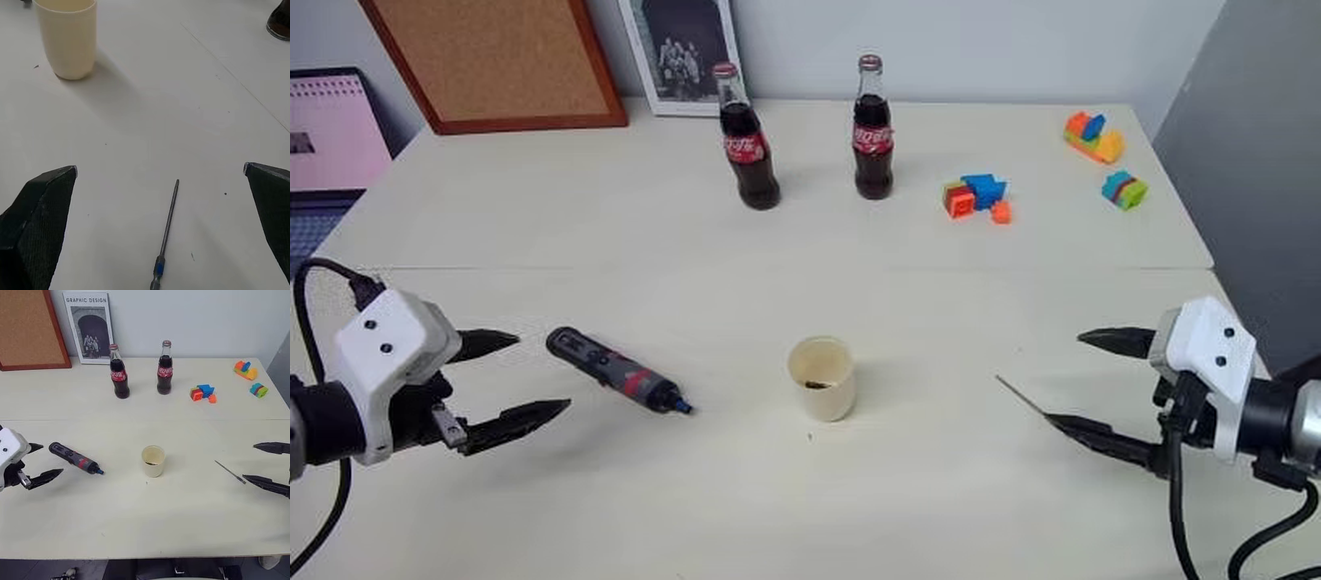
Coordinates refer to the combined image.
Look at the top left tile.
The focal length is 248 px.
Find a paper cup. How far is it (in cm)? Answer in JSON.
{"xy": [66, 37], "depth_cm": 23.6}
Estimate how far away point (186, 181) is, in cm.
23.8
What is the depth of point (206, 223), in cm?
21.9
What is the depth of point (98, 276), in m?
0.181
